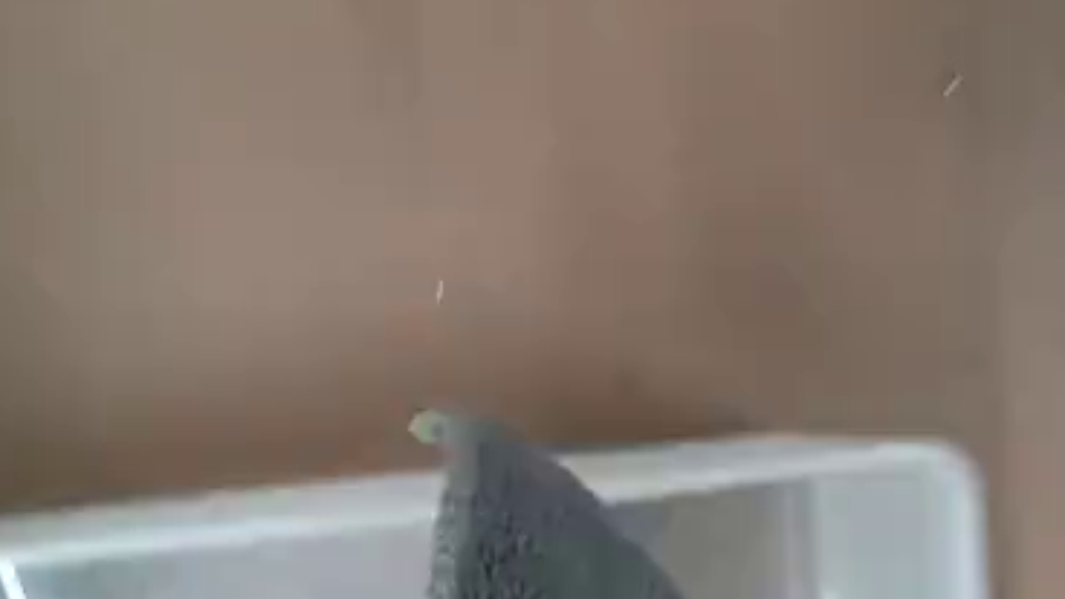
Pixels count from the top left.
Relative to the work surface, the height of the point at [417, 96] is 0.000 metres.
